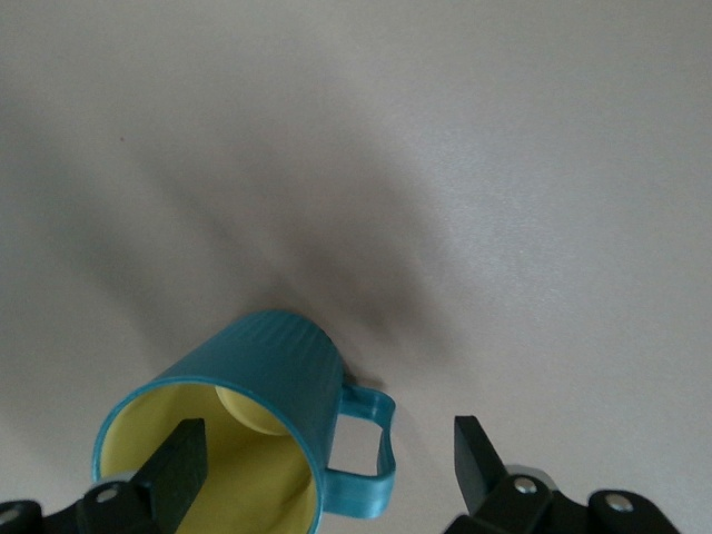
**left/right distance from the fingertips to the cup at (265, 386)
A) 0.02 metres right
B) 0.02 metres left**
B)

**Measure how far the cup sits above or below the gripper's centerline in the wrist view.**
0.02 metres up

